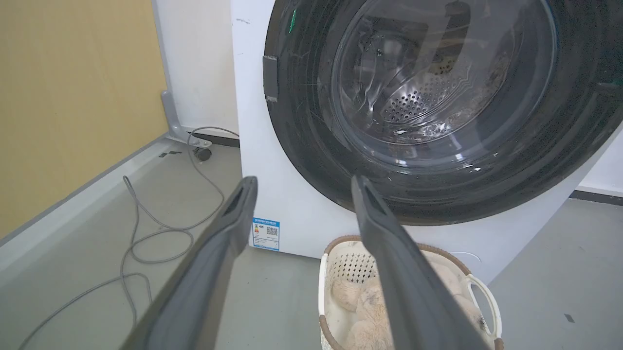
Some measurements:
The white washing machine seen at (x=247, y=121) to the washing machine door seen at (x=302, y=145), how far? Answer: approximately 108 mm
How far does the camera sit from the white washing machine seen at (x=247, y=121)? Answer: approximately 420 mm
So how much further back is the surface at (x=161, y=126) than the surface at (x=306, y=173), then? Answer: approximately 540 mm
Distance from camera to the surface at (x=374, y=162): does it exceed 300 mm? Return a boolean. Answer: true
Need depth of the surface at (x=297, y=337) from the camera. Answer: approximately 486 mm
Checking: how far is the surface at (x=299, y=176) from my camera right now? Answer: approximately 470 mm
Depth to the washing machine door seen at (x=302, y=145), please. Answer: approximately 399 mm
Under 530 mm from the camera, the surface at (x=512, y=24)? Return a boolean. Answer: true
